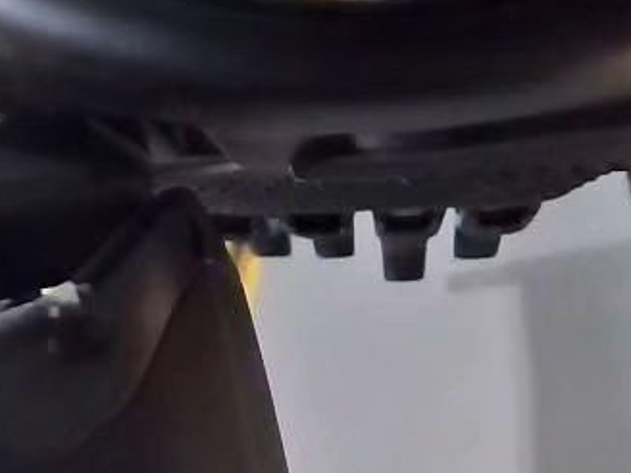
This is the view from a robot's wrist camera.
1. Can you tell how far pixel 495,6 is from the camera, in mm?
52 millimeters
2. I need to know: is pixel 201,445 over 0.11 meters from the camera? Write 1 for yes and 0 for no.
0
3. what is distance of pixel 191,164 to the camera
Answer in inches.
2.6 inches
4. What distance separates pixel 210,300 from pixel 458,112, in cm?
3.4 centimeters
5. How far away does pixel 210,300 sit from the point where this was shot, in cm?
6.8 centimeters
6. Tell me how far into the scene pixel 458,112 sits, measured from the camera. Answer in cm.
5.7 centimeters
